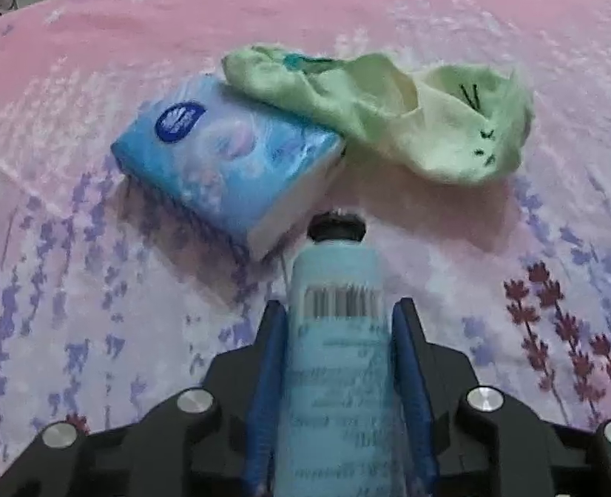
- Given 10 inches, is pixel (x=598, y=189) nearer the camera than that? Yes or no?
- Yes
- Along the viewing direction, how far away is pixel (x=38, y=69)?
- 22.8 centimetres
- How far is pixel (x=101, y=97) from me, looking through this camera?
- 20.4 centimetres
